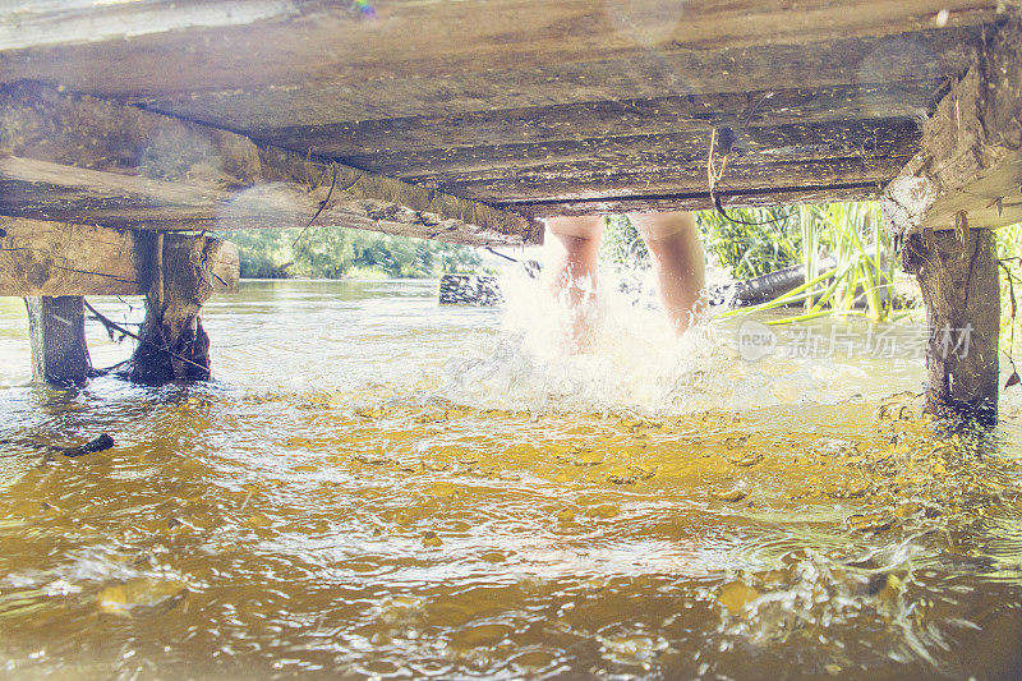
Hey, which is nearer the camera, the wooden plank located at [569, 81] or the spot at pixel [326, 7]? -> The spot at pixel [326, 7]
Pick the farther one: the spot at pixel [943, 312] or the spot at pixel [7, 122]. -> The spot at pixel [943, 312]
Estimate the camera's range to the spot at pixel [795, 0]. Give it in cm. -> 79.4 centimeters
